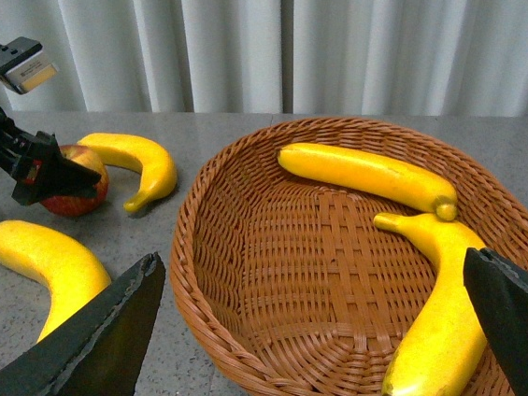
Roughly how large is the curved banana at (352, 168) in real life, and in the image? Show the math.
Physical size ~ 17.8 cm
Endpoints: (282, 147), (456, 200)
Size in the image = sqrt((456 - 282)**2 + (200 - 147)**2) = 182 px
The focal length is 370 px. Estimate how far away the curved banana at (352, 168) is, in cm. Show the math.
Distance = focal length * physical size / size in the image = 370 * 17.8 / 182 = 36.2 cm
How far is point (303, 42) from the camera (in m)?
0.60
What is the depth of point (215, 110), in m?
0.67
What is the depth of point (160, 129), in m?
0.59
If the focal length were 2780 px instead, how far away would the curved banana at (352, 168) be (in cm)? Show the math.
Distance = focal length * physical size / size in the image = 2780 * 17.8 / 182 = 271.9 cm
